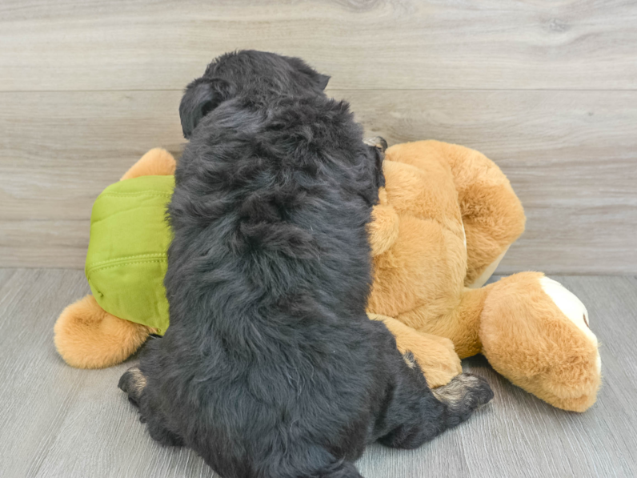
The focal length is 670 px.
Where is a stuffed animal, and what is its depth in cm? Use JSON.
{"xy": [407, 293], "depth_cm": 50.4}
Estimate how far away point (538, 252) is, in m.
0.655
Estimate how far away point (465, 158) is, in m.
0.560
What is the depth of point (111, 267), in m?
0.529
